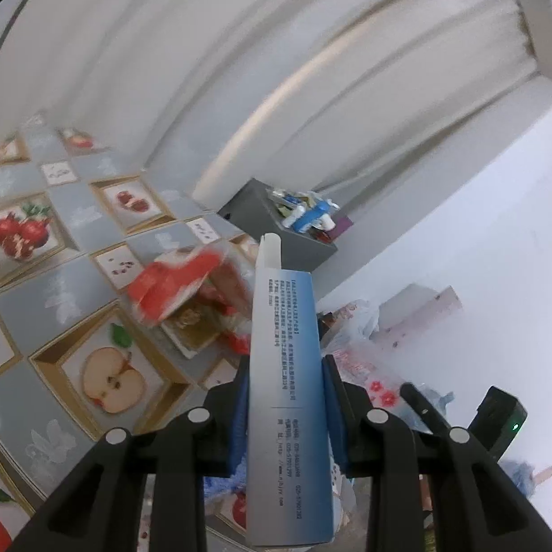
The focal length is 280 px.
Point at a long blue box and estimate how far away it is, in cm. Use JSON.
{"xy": [289, 400], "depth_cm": 9.7}
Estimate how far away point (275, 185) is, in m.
1.307
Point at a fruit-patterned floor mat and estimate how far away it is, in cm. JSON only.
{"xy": [60, 284], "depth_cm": 23.3}
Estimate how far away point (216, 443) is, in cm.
6.8
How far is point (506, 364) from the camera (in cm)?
125.3
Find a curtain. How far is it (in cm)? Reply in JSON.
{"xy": [203, 87], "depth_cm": 76.1}
